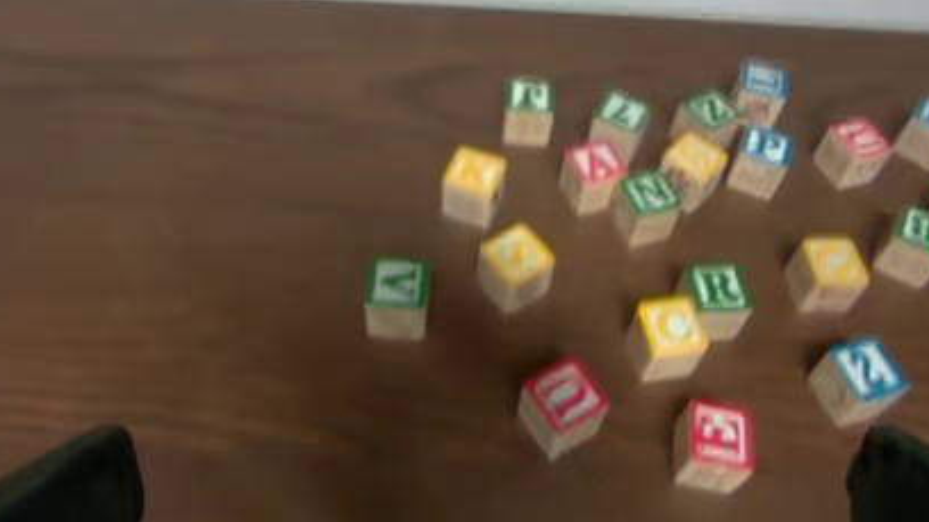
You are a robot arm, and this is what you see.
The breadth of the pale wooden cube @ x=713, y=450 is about 3.4 cm.
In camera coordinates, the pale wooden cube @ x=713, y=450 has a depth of 33.4 cm.
